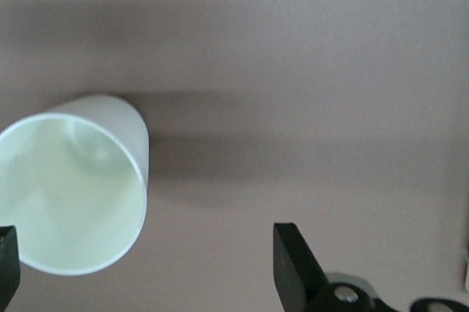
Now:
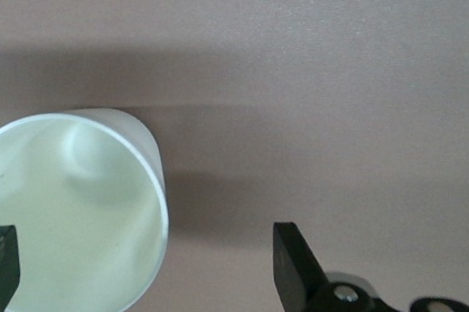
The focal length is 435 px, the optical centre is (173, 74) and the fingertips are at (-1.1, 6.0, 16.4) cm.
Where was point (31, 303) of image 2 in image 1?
[43, 252]
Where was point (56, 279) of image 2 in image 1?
[62, 235]
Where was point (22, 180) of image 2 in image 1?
[32, 159]
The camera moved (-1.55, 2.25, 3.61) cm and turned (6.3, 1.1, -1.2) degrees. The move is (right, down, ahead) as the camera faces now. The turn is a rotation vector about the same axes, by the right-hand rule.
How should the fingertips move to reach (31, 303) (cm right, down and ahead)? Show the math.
Match in image 1: (43, 252)
Lens distortion: small
With the camera's turn undone = (43, 252) rotated by (-6.3, -1.1, 1.2) degrees = (22, 309)
Parallax in x = 22 - 31 = -9 px, too small to triangulate
Estimated depth ~ 15.4 cm
Right of the camera = (x - centre x) * depth / focal length = (31 - 173) * 15.4 / 435 = -5.0 cm
Down from the camera = (y - centre y) * depth / focal length = (303 - 74) * 15.4 / 435 = 8.1 cm
Offset = (right, down, depth) - fingertips = (-5.0, 8.1, 15.4) - (-1.1, 6.0, 16.4) = (-3.9, 2.1, -1.0) cm
Is that point where the fingertips would close? no
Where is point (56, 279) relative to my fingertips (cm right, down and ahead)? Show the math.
Match in image 1: (62, 235)
Lens distortion: small
With the camera's turn undone = (62, 235) rotated by (-6.3, -1.1, 1.2) degrees = (43, 290)
Parallax in x = 43 - 56 = -13 px
Pixels from centre = 43 - 173 = -130 px
Depth = (focal length * move right - pixels from centre * move ahead) / parallax = (435 * (-1.55) - (-130) * 3.61) / (-13) = (-674.25 - (-469.3)) / (-13) = -204.95 / (-13) = 15.8 cm
Right of the camera = (x - centre x) * depth / focal length = (56 - 173) * 15.8 / 435 = -4.2 cm
Down from the camera = (y - centre y) * depth / focal length = (279 - 74) * 15.8 / 435 = 7.4 cm
Offset = (right, down, depth) - fingertips = (-4.2, 7.4, 15.8) - (-1.1, 6.0, 16.4) = (-3.1, 1.4, -0.6) cm
Is that point where the fingertips would close? maybe
